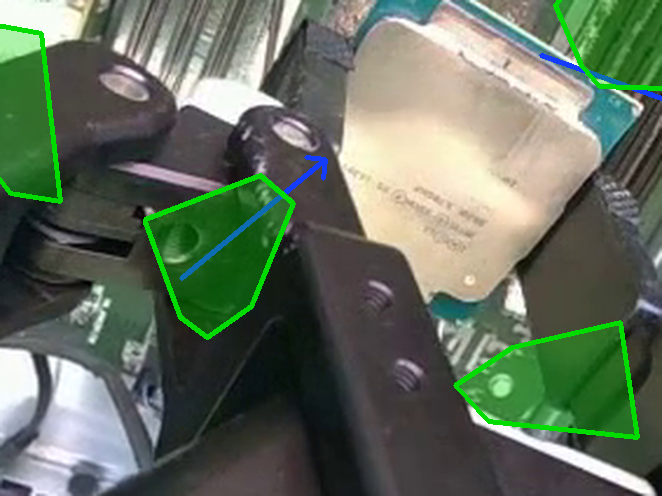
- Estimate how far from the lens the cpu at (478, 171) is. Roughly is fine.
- 15 centimeters.
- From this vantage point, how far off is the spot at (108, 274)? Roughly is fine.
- 11 centimeters.
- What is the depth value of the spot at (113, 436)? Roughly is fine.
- 34 centimeters.
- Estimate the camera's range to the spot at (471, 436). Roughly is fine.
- 8 centimeters.
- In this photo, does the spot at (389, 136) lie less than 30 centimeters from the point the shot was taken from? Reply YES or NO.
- YES.
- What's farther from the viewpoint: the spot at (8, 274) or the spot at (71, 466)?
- The spot at (71, 466).
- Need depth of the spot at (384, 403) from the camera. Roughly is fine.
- 8 centimeters.
